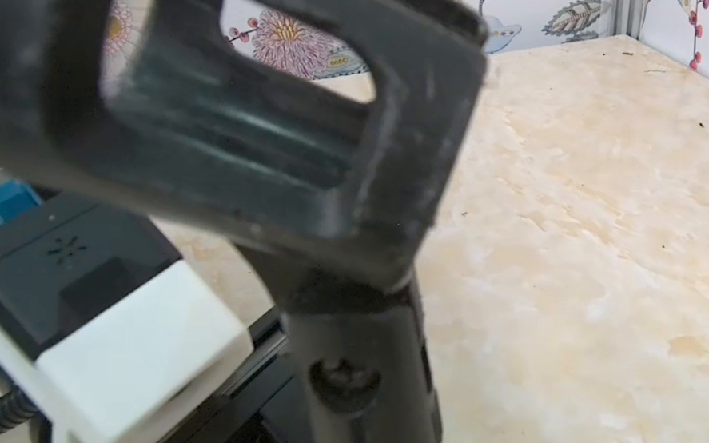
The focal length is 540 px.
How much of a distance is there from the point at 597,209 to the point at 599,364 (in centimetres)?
14.0

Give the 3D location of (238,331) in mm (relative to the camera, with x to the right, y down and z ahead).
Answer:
(-23, 22, 127)

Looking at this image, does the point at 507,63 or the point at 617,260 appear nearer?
the point at 617,260

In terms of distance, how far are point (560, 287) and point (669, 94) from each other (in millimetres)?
313

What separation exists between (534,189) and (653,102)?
0.664 ft

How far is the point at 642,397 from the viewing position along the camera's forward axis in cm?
24.1

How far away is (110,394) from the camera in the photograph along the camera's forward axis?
0.118m

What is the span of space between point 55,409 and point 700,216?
0.370m

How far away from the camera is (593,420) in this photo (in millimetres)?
239

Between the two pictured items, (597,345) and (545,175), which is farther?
(545,175)

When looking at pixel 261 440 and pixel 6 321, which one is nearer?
pixel 6 321

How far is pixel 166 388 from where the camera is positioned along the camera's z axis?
4.73 inches

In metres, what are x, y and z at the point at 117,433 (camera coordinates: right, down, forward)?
(-0.042, 0.037, 0.117)

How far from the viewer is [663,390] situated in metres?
0.240

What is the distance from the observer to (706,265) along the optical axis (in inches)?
11.78

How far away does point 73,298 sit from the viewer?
125 millimetres

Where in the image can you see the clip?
(214, 98)

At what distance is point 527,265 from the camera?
13.12 inches
